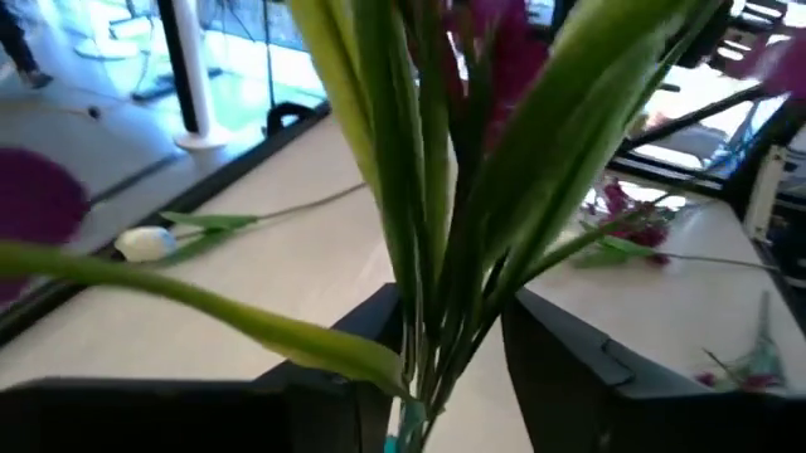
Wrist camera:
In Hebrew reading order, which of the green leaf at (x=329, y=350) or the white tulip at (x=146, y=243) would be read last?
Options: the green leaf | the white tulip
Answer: the white tulip
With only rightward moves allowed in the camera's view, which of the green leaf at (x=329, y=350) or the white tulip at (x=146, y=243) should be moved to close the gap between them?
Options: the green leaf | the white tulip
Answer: the white tulip
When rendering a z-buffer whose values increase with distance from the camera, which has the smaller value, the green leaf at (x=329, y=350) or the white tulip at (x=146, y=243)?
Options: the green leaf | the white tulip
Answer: the green leaf
